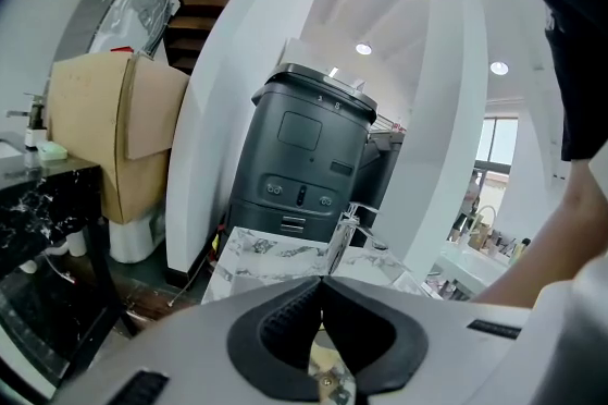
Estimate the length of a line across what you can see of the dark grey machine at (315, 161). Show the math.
True size ≈ 49.6 cm
Opposite edges: (244, 145), (356, 170)
Size in pixels = √((356 - 244)² + (170 - 145)²) = 115 px
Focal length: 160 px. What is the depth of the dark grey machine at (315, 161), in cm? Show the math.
Depth = focal length × true size / size in pixels = 160 × 49.6 / 115 = 69.0 cm
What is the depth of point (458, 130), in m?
0.440
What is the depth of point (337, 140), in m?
0.675
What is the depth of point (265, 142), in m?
0.602
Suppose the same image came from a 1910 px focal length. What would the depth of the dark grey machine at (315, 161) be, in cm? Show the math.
Depth = focal length × true size / size in pixels = 1910 × 49.6 / 115 = 823.8 cm
